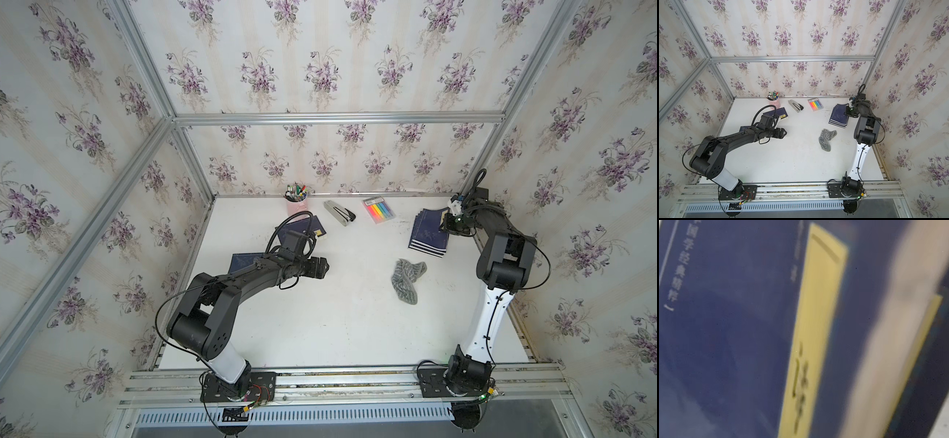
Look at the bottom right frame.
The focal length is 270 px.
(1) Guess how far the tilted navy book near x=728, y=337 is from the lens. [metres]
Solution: 0.109m or so.
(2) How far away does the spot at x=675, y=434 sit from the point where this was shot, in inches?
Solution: 4.5in from the camera.
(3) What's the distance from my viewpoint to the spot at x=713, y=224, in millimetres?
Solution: Depth: 108mm.
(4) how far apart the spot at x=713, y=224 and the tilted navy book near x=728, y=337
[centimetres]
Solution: 4.3cm
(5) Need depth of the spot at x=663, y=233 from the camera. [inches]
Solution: The depth is 4.4in.
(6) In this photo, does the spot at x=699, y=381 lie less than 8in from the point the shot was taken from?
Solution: Yep.
